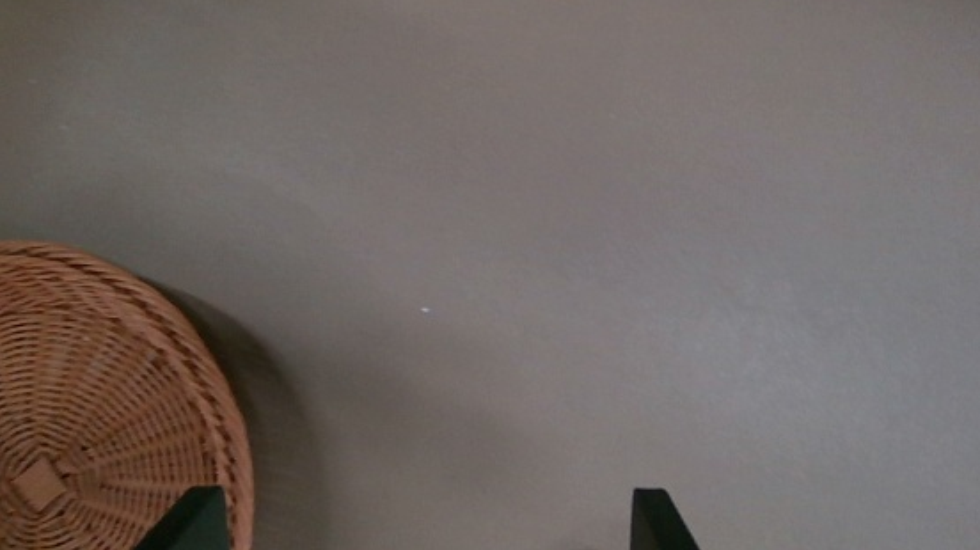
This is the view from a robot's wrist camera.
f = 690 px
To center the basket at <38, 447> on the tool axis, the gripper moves 26.3 centimeters to the left and 9.5 centimeters down.
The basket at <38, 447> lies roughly 37.4 centimeters from the fingertips.
